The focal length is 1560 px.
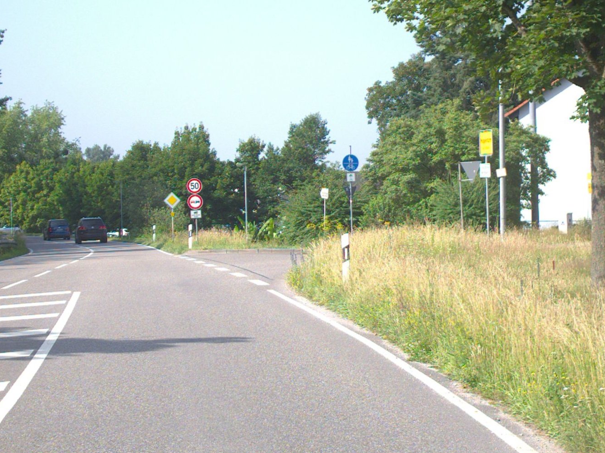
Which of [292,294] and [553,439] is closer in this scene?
[553,439]

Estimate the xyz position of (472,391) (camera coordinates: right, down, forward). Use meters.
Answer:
(1.32, 1.28, 12.14)

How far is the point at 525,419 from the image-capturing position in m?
10.6

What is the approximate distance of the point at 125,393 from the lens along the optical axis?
1180 cm

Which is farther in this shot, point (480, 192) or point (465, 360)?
point (480, 192)

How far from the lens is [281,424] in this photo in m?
10.2

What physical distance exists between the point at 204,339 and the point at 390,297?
14.7ft

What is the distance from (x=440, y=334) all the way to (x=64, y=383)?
4.59 m

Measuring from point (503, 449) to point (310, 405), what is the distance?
2164mm

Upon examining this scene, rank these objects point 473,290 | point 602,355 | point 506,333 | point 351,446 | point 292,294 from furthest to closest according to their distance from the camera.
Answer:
point 292,294, point 473,290, point 506,333, point 602,355, point 351,446

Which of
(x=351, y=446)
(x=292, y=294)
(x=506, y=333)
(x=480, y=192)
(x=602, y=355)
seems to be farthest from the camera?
(x=480, y=192)

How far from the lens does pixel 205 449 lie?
919cm

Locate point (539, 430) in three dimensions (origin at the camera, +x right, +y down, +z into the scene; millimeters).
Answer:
(1523, 1306, 10060)

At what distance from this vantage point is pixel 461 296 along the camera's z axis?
15480mm

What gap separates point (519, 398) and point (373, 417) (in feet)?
4.79

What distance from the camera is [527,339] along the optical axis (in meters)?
13.2

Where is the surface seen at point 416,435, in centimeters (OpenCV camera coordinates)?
(72, 132, 992)

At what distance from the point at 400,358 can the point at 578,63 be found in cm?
733

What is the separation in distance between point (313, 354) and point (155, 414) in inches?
176

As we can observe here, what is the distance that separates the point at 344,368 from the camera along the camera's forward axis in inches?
537

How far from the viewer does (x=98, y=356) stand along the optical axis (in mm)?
14593

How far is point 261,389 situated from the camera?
12198 mm

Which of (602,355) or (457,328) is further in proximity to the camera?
(457,328)
